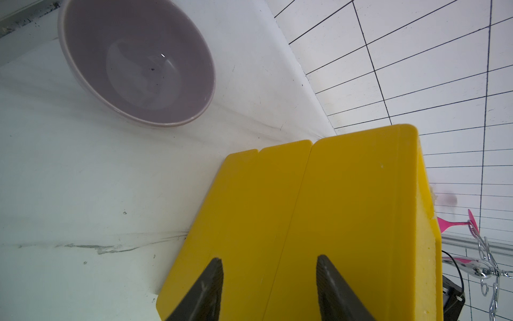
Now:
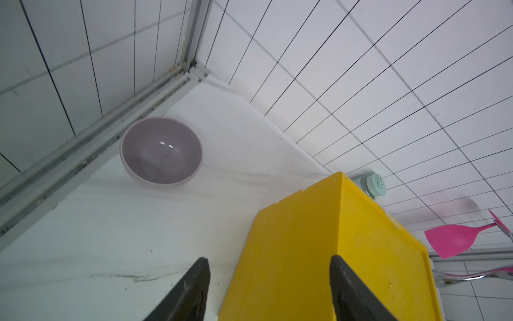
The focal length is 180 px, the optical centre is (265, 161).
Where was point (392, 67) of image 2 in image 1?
[490, 29]
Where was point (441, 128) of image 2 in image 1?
[482, 126]
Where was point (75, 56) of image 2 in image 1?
out of view
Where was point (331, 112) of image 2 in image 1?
[375, 69]
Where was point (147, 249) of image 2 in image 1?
[119, 209]
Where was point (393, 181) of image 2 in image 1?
hidden
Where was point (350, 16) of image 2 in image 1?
out of view
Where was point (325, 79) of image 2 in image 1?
[394, 17]
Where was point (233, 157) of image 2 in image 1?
[246, 95]
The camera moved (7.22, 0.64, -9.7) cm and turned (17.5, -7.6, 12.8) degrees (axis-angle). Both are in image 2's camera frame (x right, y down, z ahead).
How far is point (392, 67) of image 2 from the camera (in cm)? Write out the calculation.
Match in image 1: (490, 29)
Lens distortion: small, but non-square pixels can throw off triangulation
Estimated depth ≈ 38.6 cm
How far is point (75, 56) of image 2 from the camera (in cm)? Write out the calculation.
Match in image 1: out of view, so can't triangulate
Estimated depth ≈ 24.1 cm
